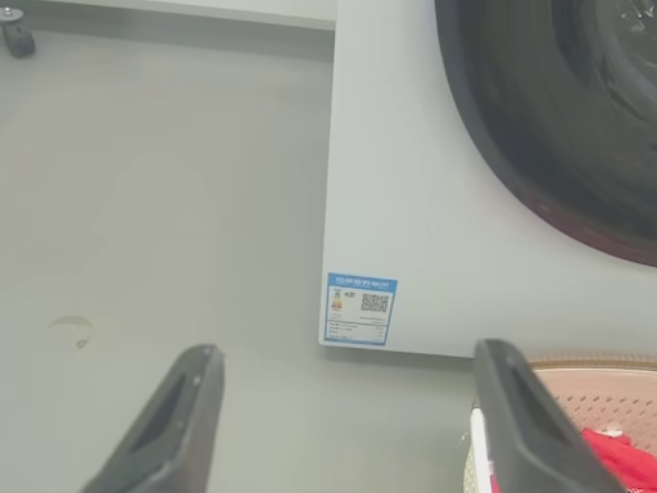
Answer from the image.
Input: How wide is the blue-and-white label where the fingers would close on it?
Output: 7 cm wide.
